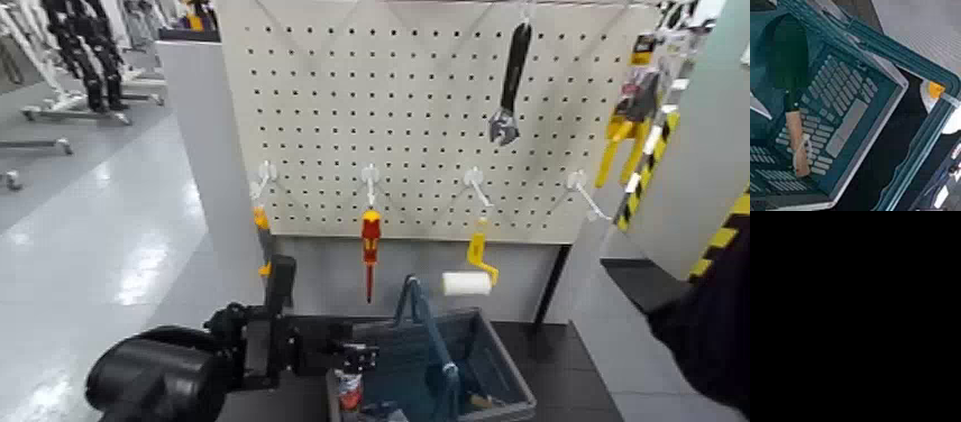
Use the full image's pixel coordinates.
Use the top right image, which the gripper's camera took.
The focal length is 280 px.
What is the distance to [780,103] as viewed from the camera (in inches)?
18.34

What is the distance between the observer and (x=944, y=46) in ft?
1.369

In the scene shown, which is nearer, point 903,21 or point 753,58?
point 753,58

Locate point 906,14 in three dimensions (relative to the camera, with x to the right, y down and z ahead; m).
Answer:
(0.078, -0.139, 0.428)

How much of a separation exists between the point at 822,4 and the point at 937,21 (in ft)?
0.703

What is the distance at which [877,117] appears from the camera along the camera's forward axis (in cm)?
38.3

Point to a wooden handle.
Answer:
[796,142]

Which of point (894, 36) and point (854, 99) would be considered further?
point (894, 36)

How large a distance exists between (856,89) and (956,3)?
0.583ft

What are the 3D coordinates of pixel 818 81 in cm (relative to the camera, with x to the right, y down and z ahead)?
(-5.2, -3.5, 44.3)

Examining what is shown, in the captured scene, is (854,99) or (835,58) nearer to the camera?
(854,99)

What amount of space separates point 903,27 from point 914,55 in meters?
0.277

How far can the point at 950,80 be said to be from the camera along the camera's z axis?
0.196 m

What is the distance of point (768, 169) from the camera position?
39.2cm

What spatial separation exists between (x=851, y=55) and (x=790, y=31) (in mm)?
85

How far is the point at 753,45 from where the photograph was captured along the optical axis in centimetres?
40.1

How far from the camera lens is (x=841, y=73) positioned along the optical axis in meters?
0.426

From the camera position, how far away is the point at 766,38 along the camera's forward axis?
0.406 meters
